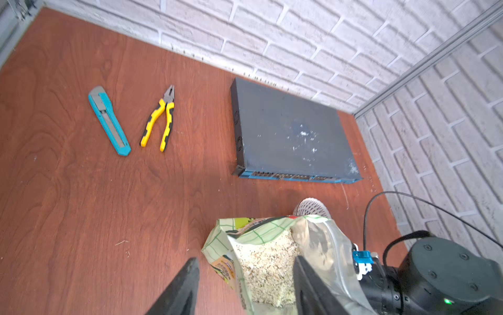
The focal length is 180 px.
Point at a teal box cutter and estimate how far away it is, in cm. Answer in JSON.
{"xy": [100, 102], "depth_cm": 36.3}
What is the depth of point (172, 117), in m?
0.422
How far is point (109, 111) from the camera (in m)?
0.363
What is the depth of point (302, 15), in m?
0.509
